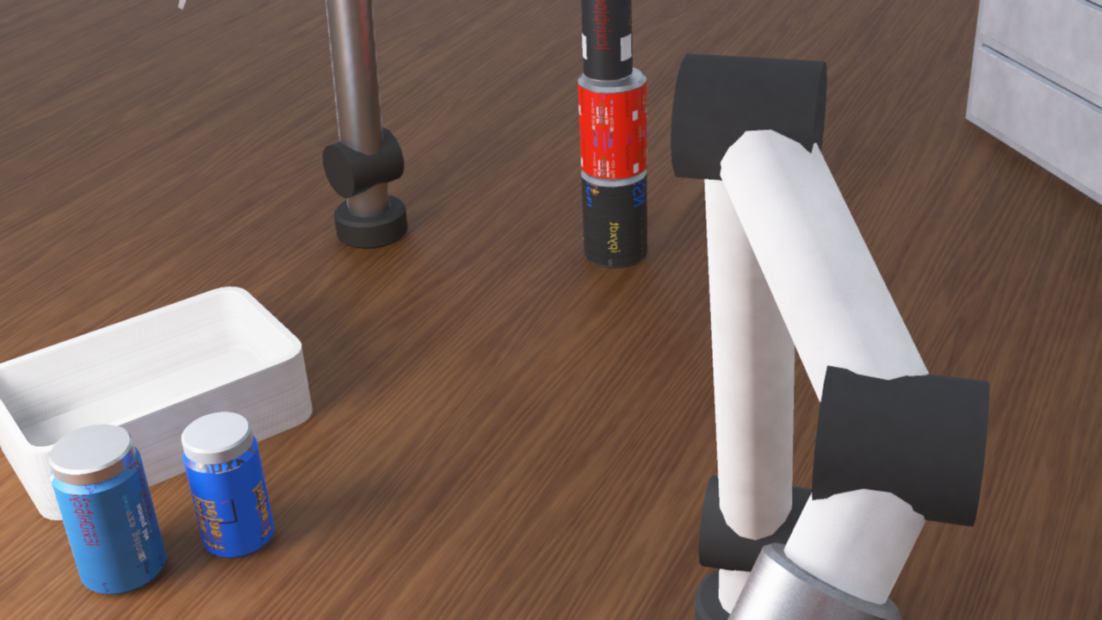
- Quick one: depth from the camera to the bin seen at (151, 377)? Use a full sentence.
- In camera coordinates, the bin seen at (151, 377) has a depth of 1.37 m.
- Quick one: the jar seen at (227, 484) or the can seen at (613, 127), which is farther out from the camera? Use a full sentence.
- Of the can seen at (613, 127) and the jar seen at (227, 484), the one farther from the camera is the can.
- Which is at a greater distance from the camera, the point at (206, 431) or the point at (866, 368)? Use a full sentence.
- Between the point at (206, 431) and the point at (866, 368), the one lying at greater depth is the point at (206, 431).
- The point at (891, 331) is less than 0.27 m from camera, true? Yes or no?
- no
